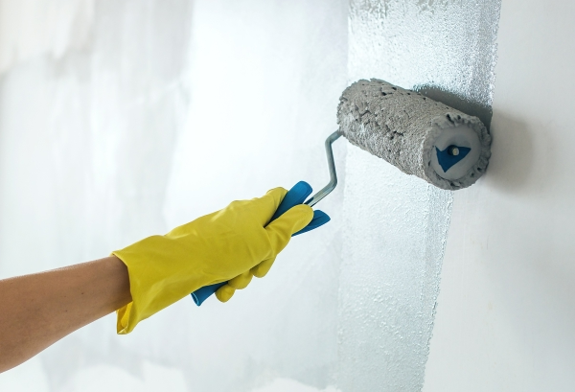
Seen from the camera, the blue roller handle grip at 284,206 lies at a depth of 35.4 in.
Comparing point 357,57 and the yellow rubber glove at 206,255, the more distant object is point 357,57.
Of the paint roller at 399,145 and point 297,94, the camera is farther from point 297,94.
